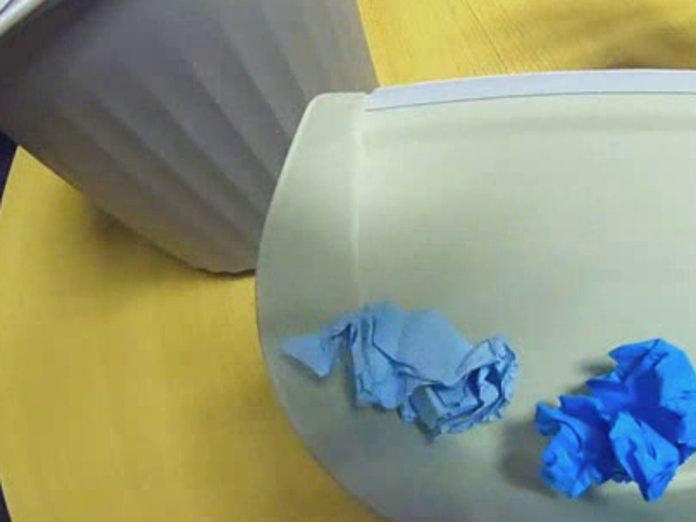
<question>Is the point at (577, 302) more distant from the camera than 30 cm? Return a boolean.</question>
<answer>False</answer>
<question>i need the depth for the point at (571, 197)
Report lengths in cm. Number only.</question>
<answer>14.1</answer>
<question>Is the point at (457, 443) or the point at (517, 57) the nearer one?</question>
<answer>point at (457, 443)</answer>
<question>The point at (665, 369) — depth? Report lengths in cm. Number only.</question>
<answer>11.0</answer>
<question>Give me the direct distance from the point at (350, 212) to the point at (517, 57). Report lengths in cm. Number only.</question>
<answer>17.5</answer>
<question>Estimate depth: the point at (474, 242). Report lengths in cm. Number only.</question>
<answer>15.3</answer>
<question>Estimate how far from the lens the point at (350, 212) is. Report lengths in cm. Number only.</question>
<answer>17.2</answer>
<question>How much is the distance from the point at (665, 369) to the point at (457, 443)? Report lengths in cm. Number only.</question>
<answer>6.0</answer>
